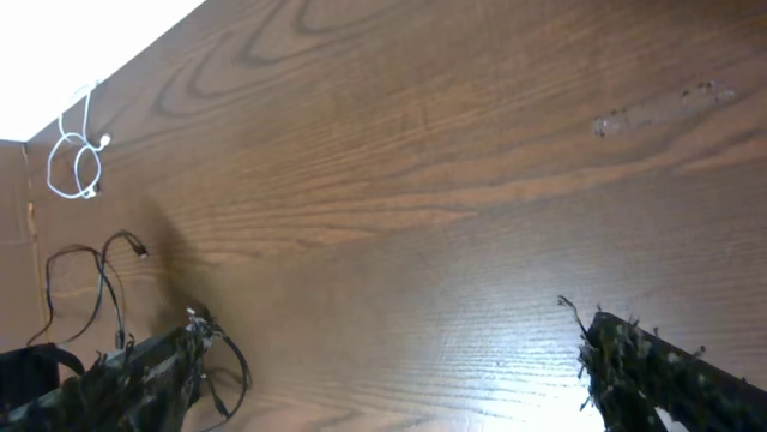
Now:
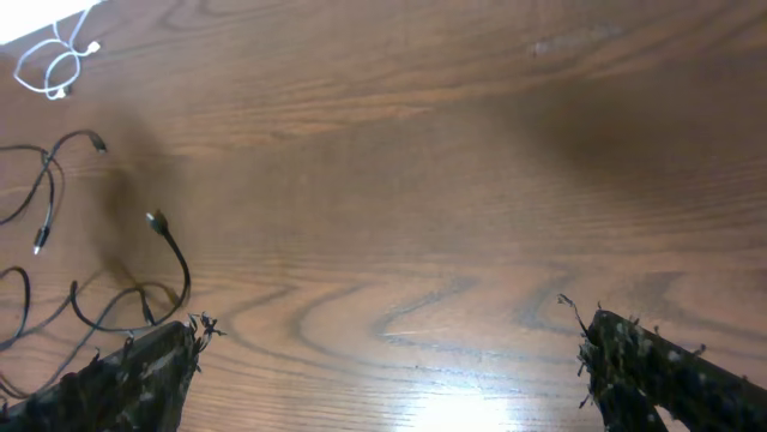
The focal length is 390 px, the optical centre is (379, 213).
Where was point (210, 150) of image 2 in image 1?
[241, 257]
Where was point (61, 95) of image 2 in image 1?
[93, 194]
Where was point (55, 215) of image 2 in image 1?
[124, 319]
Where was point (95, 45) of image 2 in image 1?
[106, 138]
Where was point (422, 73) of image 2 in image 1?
[454, 166]
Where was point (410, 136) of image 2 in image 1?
[453, 248]
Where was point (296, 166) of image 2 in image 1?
[332, 280]
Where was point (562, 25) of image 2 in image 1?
[638, 89]
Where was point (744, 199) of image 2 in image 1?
out of view
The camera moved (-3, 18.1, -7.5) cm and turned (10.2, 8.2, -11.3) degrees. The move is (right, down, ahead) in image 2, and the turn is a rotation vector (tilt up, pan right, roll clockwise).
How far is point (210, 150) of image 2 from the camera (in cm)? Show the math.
Same point in image 1: (241, 257)
Lens distortion: small
Without the rotation = (241, 257) rotated by (-10.2, -8.2, 11.3) degrees = (155, 298)
Parallax in y = 298 − 150 = 148 px
Pixels from centre = 298 − 213 = 85 px
Depth = (focal length × move down − pixels from centre × move ahead) / parallax = (390 × 18.1 − 85 × (-7.5)) / 148 = (7059 − (-637.5)) / 148 = 7696.5 / 148 = 52.0 cm
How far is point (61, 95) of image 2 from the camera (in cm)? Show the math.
Same point in image 1: (93, 194)
Lens distortion: small
Without the rotation = (93, 194) rotated by (-10.2, -8.2, 11.3) degrees = (3, 197)
Parallax in y = 197 − 95 = 102 px
Pixels from centre = 197 − 213 = -16 px
Depth = (focal length × move down − pixels from centre × move ahead) / parallax = (390 × 18.1 − (-16) × (-7.5)) / 102 = (7059 − 120) / 102 = 6939 / 102 = 68.0 cm
